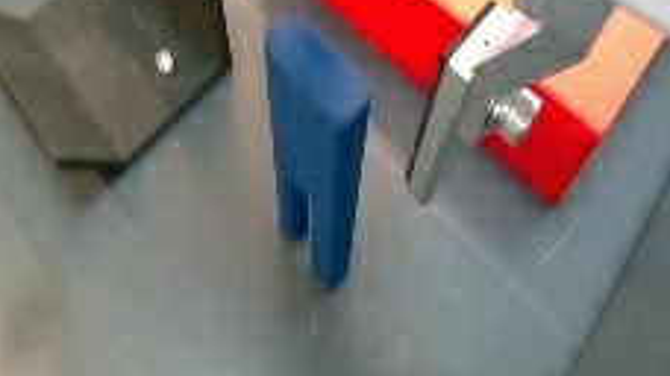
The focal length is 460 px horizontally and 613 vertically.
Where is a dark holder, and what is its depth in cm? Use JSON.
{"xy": [107, 66], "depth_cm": 27.5}
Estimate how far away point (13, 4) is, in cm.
31.2
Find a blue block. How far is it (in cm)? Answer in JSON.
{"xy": [318, 101], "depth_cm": 14.0}
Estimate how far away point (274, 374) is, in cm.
20.3
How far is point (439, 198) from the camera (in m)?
0.236
